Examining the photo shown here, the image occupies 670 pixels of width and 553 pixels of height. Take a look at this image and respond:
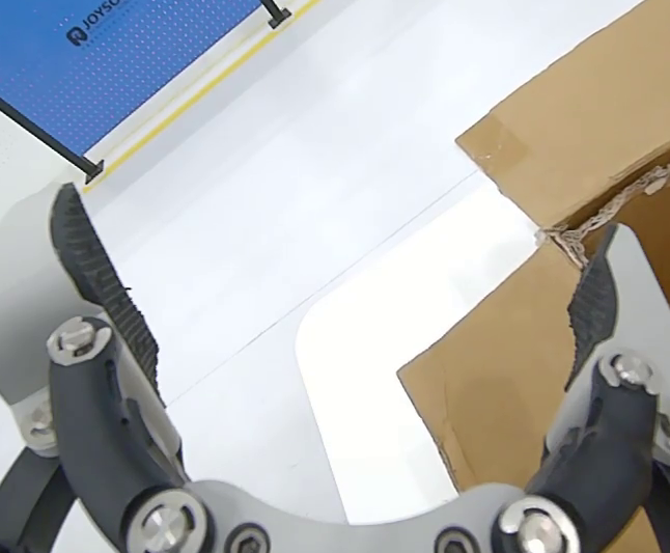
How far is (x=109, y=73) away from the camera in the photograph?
100.16 inches

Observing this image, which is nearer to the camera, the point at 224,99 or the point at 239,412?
the point at 239,412

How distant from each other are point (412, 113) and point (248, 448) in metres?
1.131

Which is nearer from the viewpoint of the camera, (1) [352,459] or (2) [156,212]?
(1) [352,459]

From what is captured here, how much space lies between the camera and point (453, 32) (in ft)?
5.694

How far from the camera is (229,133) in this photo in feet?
7.280

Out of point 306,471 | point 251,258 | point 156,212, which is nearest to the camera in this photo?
point 306,471

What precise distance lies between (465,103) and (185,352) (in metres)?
1.194

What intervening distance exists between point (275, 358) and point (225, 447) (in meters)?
0.259

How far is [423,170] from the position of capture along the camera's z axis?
1.471m

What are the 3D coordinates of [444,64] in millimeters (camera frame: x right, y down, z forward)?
(389, -746, 1674)

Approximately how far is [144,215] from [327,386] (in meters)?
1.984

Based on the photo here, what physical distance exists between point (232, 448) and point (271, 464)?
0.136 m

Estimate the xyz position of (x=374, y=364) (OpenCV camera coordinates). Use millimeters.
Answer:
(38, 81, 480)

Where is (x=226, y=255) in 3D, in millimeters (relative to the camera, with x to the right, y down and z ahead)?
(-382, -74, 1776)

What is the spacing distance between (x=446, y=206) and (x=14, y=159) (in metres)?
2.527

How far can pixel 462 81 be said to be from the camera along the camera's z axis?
1.583m

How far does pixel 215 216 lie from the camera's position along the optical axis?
1.934 metres

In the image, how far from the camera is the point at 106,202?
2.525 meters

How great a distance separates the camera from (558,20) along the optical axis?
1490 millimetres

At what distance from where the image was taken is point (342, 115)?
1828mm

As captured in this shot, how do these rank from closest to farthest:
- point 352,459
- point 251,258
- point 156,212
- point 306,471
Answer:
point 352,459 → point 306,471 → point 251,258 → point 156,212

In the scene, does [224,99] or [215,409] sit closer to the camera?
[215,409]
